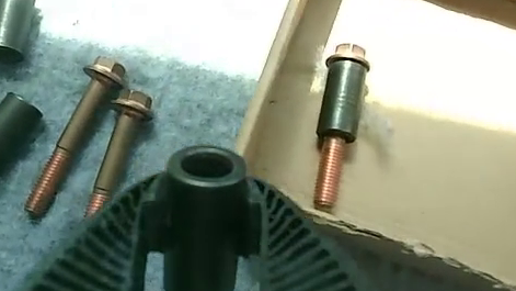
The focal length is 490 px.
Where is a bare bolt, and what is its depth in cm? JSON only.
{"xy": [105, 73], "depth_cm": 22.2}
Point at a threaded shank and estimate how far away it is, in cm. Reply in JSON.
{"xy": [55, 171], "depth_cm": 21.4}
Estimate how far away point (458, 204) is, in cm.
22.1
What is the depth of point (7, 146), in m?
0.213
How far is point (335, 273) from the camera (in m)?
0.090
